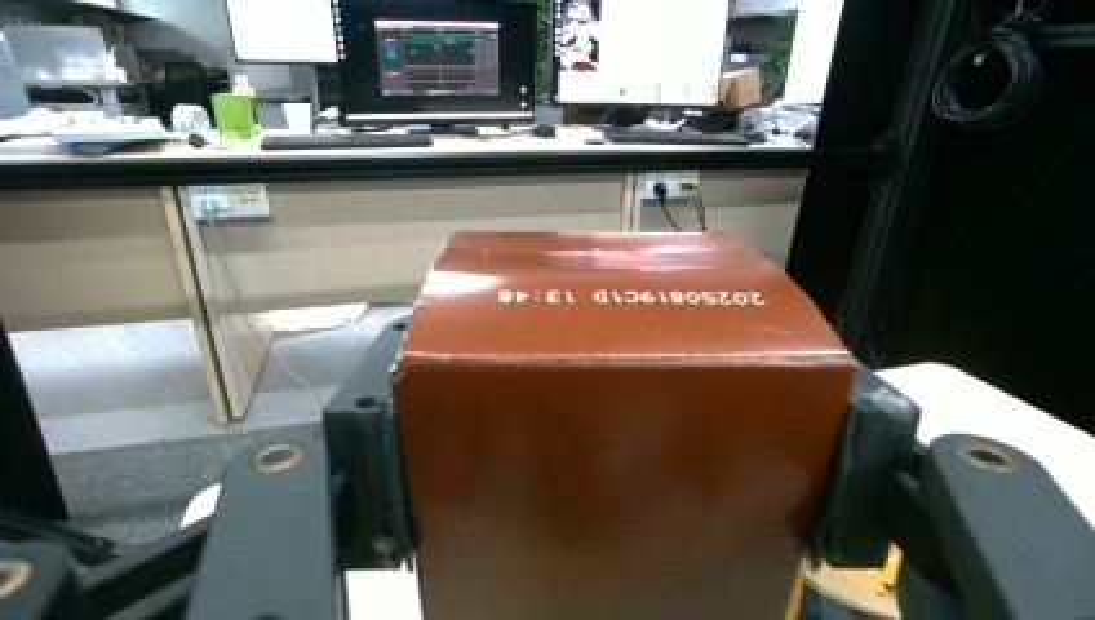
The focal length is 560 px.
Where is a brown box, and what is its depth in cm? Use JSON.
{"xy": [621, 375], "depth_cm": 6.8}
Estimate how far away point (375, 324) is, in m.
2.144
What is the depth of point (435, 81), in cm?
172.2
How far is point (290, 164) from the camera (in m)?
0.929
